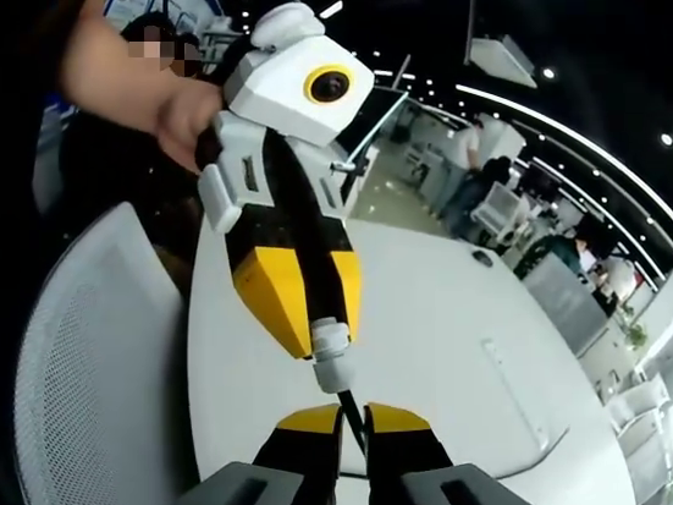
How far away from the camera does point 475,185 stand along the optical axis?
2934 mm

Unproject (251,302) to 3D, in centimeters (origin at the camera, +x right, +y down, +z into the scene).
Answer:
(-3.7, 2.1, 10.6)

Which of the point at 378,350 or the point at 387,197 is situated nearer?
the point at 378,350

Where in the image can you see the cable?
(356, 420)

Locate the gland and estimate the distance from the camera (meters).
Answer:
[330, 346], 0.104 meters

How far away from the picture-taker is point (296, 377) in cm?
30.6

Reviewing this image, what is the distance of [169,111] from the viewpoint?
131 mm

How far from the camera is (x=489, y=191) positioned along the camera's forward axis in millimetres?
2738

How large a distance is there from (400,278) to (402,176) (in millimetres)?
4317

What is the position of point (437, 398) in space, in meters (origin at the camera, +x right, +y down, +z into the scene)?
(0.164, 0.232, 0.346)

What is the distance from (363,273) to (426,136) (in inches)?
193.05

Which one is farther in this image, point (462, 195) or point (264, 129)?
point (462, 195)

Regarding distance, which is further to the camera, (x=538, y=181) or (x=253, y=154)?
(x=538, y=181)

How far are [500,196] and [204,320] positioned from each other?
307.1 cm

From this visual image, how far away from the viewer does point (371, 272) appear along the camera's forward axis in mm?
562

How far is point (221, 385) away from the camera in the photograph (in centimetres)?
25.9

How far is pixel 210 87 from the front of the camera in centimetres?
13.0

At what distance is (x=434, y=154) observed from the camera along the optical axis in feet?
13.313
